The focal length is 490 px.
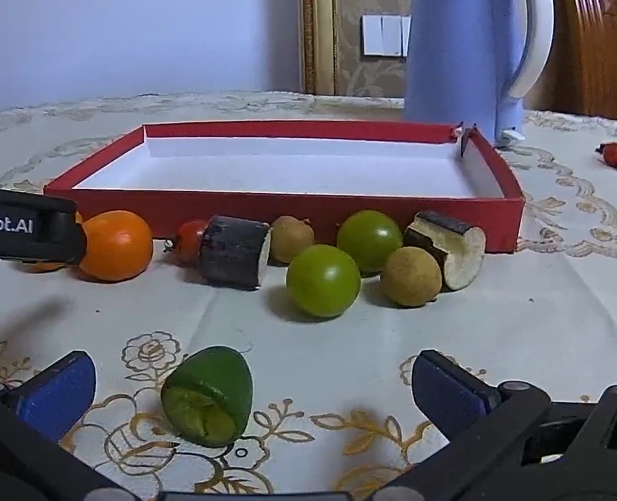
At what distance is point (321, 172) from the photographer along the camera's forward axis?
1.375 ft

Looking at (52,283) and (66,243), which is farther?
(52,283)

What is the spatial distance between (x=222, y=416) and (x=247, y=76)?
1073mm

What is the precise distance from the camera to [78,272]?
267 mm

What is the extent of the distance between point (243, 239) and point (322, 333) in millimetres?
63

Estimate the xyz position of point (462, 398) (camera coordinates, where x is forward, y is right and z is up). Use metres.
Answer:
(0.105, 0.036, -0.034)

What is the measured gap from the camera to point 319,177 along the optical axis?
41.0cm

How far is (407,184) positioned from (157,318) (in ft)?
0.792

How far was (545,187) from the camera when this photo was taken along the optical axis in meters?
0.400

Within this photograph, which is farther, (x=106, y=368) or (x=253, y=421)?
(x=106, y=368)

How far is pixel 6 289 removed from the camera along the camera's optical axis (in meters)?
0.248

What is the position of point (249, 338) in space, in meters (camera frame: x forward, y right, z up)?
(0.218, -0.026, -0.040)

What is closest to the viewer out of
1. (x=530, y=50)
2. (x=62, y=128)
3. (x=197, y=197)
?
(x=197, y=197)

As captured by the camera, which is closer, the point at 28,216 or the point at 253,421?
the point at 28,216

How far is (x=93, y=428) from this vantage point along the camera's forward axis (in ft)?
0.535

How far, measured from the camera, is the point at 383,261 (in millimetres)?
260

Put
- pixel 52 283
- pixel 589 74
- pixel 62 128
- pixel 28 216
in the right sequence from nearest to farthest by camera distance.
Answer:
1. pixel 28 216
2. pixel 52 283
3. pixel 62 128
4. pixel 589 74

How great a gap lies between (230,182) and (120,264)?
163mm

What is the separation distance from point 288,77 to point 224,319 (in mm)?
997

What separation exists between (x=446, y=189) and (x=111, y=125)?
48.0 centimetres

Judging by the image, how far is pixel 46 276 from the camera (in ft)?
0.860

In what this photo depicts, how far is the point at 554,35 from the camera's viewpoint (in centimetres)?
104.0

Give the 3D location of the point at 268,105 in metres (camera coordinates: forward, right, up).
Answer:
(0.729, -0.058, 0.222)
